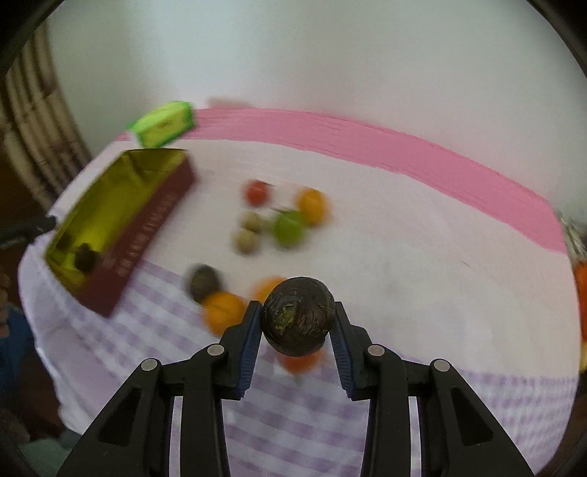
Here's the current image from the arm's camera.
To move the green tissue pack at (168, 121) onto the spot of the dark brown round fruit at (298, 310) by the shortest path, which way does it go in the image, right or left?
right
Does dragging the green tissue pack at (168, 121) leftward take it away from the middle of the image?
yes
Compared with the green tissue pack at (168, 121), is the dark brown round fruit at (298, 310) the object that calls for a narrower grip from the robot hand?
yes
Once the picture is rotated 180 degrees, which would have the larger top-origin y pixel value, the green tissue pack at (168, 121) or the orange fruit at (223, 307)?
the green tissue pack
If the ratio of the length of the green tissue pack at (168, 121) to the length of the dark brown round fruit at (298, 310) were reported as greater than 1, would that be an error?
no
